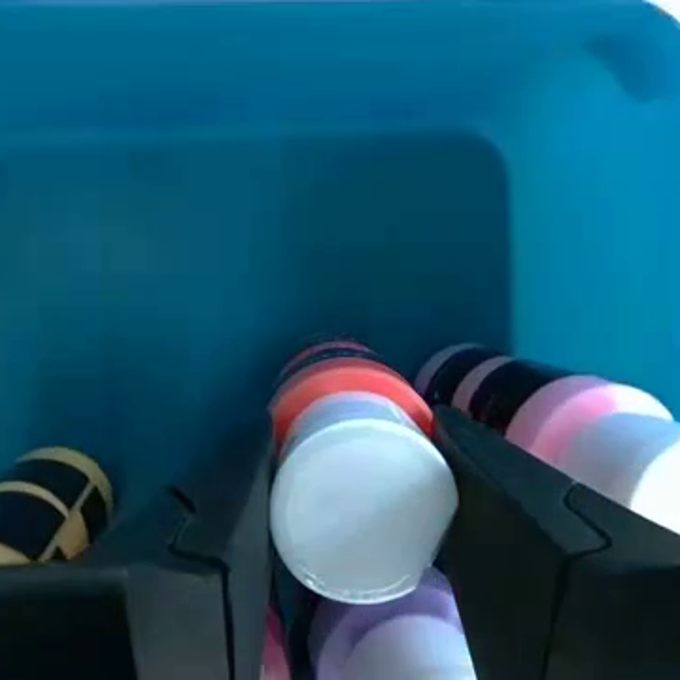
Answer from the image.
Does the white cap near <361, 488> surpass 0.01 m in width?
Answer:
yes
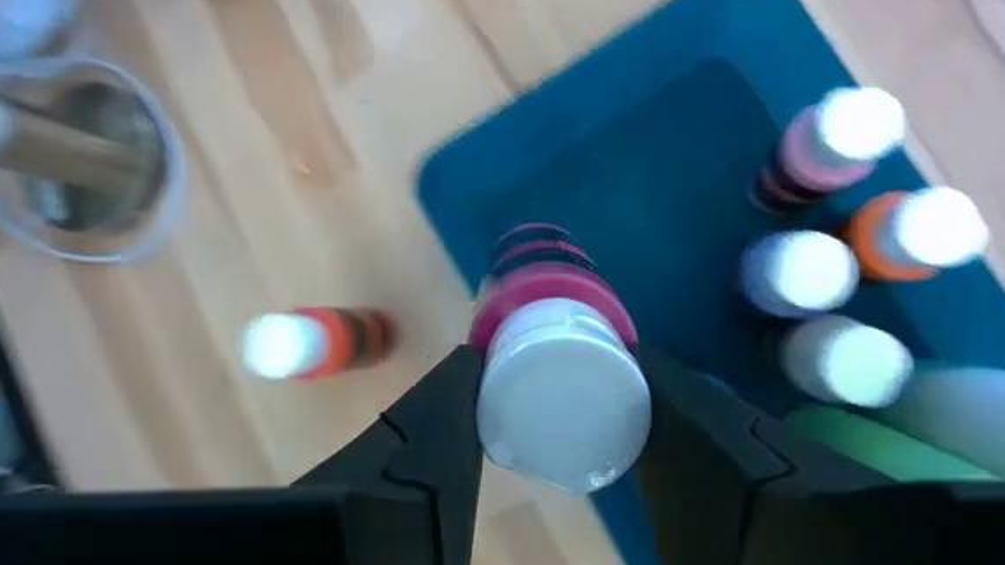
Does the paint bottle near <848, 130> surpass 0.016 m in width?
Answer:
yes
